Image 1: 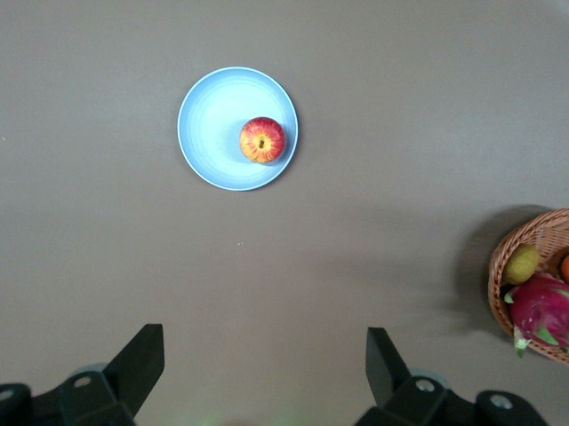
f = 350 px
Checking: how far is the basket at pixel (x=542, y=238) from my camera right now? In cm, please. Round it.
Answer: 59 centimeters.
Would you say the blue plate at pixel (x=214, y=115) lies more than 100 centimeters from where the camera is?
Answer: No.
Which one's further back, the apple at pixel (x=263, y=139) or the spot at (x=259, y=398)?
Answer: The spot at (x=259, y=398).
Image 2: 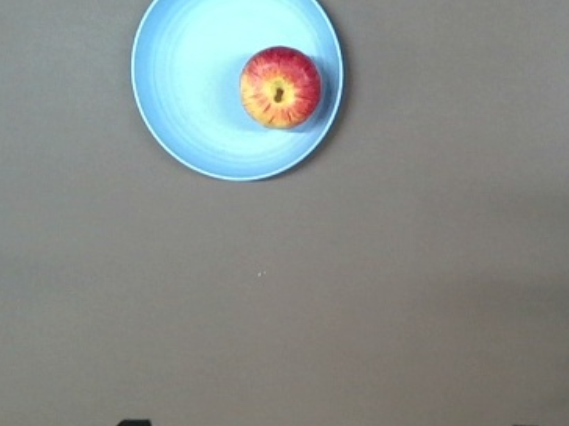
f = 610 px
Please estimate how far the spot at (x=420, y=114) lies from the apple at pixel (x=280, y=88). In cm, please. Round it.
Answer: 14 centimeters.
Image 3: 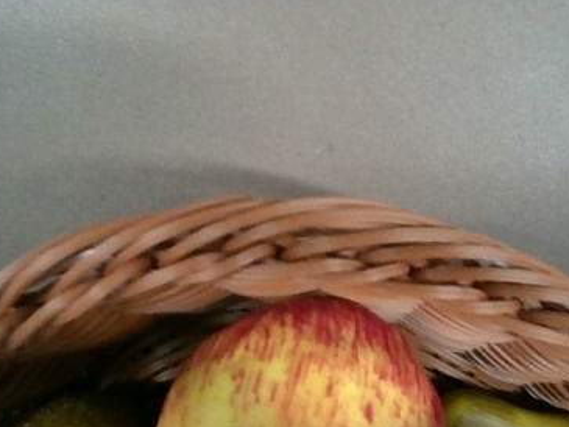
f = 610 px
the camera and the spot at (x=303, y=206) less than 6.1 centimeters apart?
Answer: No.
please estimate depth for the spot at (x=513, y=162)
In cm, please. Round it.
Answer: 18 centimeters.
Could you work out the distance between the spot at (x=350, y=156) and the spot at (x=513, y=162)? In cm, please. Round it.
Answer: 5 centimeters.
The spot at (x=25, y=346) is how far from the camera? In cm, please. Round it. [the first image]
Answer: 67 centimeters.
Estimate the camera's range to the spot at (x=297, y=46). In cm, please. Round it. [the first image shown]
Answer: 56 centimeters.
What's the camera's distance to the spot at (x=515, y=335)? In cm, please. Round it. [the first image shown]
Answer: 58 centimeters.
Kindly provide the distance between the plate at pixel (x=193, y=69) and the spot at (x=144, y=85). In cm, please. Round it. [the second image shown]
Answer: 5 centimeters.
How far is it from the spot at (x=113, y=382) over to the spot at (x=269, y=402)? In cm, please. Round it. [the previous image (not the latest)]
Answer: 17 centimeters.
